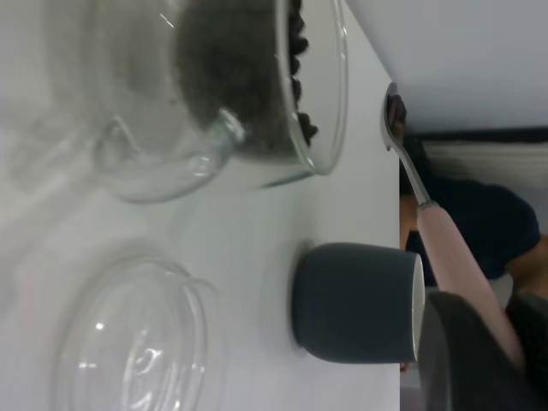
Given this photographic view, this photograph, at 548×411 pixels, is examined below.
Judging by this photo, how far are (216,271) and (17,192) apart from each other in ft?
0.436

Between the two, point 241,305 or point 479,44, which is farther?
point 479,44

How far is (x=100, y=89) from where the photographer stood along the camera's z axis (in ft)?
0.650

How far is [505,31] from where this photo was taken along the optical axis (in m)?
0.688

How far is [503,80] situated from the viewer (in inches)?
33.54

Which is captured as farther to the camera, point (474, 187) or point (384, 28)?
point (474, 187)

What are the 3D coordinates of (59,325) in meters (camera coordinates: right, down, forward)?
(-0.075, 0.039, 0.181)

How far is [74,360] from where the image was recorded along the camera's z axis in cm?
18.7

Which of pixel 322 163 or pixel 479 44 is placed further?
pixel 479 44

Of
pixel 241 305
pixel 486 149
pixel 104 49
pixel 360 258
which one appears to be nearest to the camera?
pixel 104 49

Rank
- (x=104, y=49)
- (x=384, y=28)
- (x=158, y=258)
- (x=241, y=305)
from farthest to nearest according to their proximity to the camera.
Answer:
(x=384, y=28) > (x=241, y=305) > (x=158, y=258) > (x=104, y=49)

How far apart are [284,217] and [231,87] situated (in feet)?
0.711

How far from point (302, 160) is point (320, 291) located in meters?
0.209

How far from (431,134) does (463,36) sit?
462 millimetres

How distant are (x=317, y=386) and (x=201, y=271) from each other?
22.9cm

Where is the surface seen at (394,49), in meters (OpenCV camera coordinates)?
(0.162, -0.230, 0.747)

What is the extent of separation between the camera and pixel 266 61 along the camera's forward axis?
0.507 feet

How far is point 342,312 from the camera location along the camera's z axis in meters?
0.362

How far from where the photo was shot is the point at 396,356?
36.1cm

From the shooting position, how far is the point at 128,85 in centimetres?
21.0

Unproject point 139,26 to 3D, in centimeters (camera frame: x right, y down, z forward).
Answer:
(-5.7, -7.5, 21.3)

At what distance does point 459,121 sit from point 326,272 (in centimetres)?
79.0

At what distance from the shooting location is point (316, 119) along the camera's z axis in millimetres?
229
